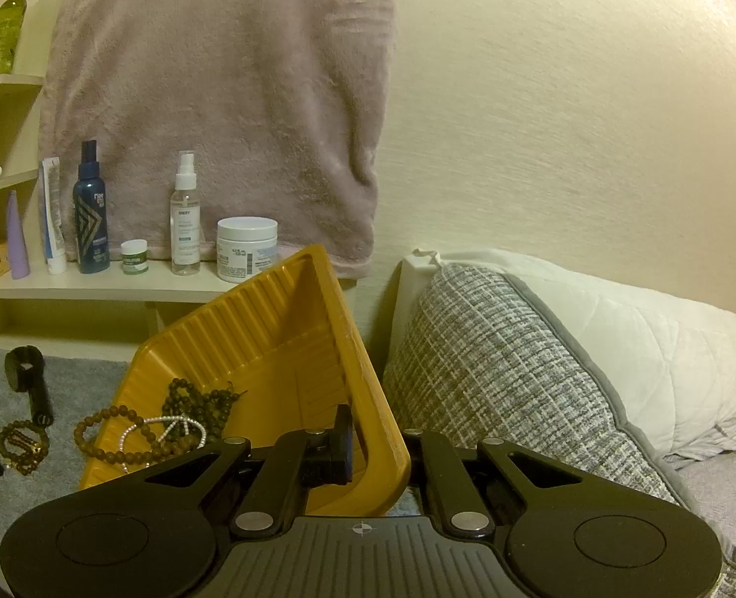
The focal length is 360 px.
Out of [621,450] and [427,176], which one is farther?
[427,176]

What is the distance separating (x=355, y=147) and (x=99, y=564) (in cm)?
39.6

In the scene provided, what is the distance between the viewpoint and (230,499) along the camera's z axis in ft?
0.207

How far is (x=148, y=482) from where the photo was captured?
0.057 meters

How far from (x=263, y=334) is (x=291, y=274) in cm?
6.1

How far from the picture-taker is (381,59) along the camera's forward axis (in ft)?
1.093

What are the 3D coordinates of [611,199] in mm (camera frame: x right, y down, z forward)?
(405, -174, 502)

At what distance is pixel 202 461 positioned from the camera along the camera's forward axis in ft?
0.228

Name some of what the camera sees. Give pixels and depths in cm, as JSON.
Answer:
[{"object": "pink towel", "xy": [225, 115], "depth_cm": 33.6}, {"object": "yellow tray", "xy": [358, 380], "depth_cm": 13.5}, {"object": "checked pillow", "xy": [500, 361], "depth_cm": 24.7}]

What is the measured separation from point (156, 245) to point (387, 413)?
37.8cm

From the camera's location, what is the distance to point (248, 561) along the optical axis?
4.0 centimetres

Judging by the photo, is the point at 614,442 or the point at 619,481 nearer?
the point at 619,481

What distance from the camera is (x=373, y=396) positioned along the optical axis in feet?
0.406

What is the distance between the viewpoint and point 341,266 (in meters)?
0.424

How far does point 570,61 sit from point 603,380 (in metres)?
0.470

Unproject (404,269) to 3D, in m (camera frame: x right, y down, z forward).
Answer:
(0.047, -0.038, 0.473)

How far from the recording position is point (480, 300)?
11.40 inches

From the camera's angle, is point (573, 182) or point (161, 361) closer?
point (161, 361)
